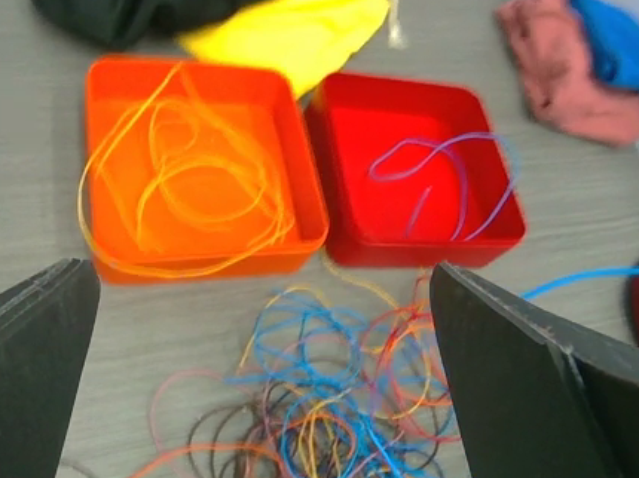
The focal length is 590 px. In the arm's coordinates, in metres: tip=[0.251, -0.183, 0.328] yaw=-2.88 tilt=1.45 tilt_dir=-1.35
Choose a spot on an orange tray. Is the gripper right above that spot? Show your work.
Orange tray: pixel (253, 100)
Spot straight below the gripper: (130, 463)
Error right in the picture ≈ 0.074 m
Error up in the picture ≈ 0.332 m
Picture right, in the arm's axes = (cos(yaw), sin(yaw)) = (cos(-2.88), sin(-2.88)) = (-0.966, -0.259)
Picture up, in the arm's axes = (-sin(yaw), cos(yaw)) = (0.259, -0.966)
Move = error right · picture right + error up · picture up = 0.074 · (-0.966, -0.259) + 0.332 · (0.259, -0.966) = (0.015, -0.340) m
Goal = tip + move = (0.251, -0.183) + (0.015, -0.340) = (0.266, -0.523) m
Distance to move = √(0.015² + (-0.340)²) = 0.340 m
Lined up (within 0.02 m)? 0.340 ≥ 0.02, so no
